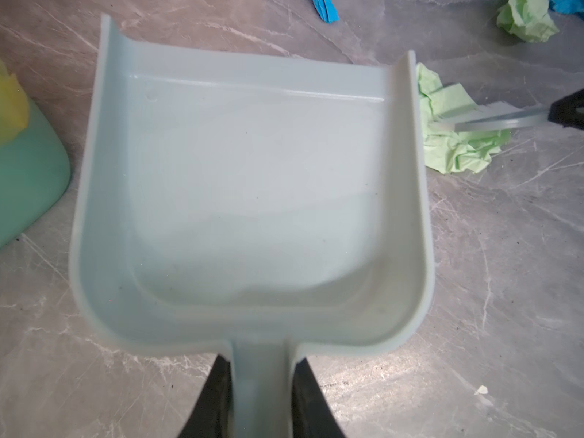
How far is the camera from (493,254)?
29.2 cm

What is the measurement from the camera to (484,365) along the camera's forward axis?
0.270 metres

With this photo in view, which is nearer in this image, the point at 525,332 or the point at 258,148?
the point at 258,148

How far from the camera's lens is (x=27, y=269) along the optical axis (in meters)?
0.221

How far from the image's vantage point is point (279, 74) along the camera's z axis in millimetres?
113

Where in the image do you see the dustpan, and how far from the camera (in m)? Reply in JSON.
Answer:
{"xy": [248, 190], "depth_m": 0.108}

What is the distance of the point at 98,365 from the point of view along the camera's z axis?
21.7 cm

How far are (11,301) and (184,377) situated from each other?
19.0 cm

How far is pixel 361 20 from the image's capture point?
329 mm

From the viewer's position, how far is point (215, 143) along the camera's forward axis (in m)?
0.108

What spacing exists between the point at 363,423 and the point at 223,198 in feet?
0.824

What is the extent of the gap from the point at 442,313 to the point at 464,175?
14.6 cm

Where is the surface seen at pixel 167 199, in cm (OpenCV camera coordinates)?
(-5.5, -0.8, 10.1)

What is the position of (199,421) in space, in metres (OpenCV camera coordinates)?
(-0.025, 0.050, 0.063)

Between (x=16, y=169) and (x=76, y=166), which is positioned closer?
(x=16, y=169)

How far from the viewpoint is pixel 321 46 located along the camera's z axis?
0.314 metres

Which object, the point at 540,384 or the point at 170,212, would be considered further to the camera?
the point at 540,384

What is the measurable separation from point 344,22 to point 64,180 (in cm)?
38.0
